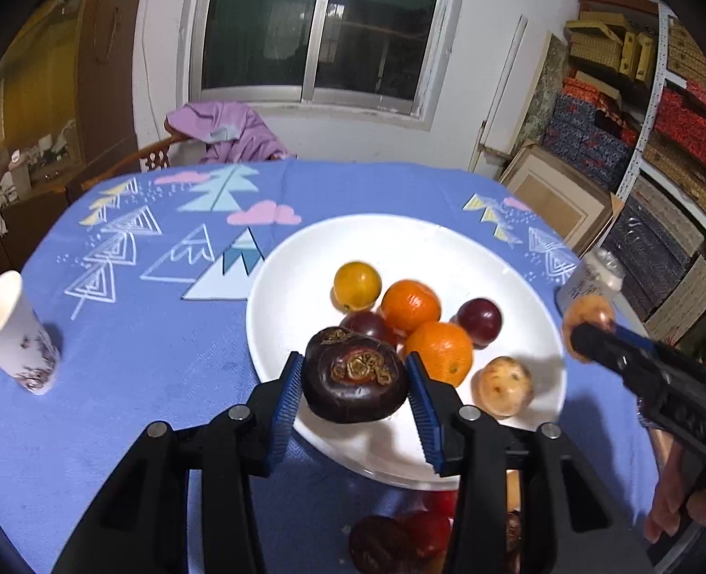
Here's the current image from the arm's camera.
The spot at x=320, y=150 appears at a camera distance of 117.3 centimetres.
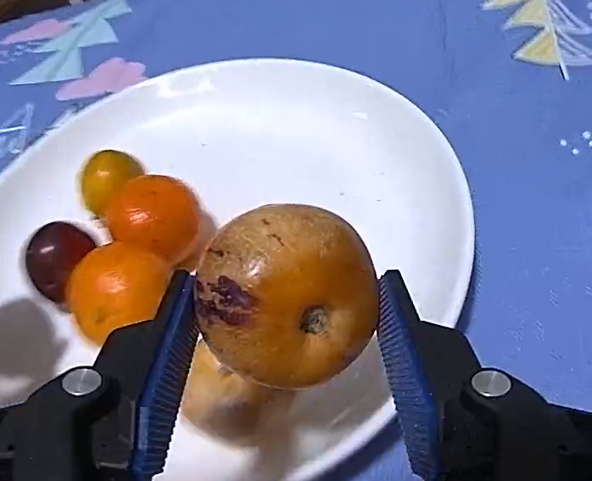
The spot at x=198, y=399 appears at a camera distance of 17.0 centimetres.
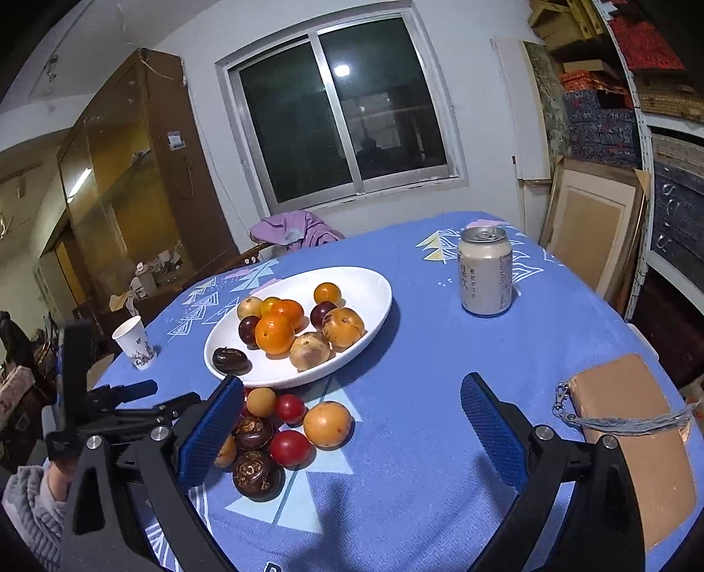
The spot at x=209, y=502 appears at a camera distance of 16.0 centimetres.
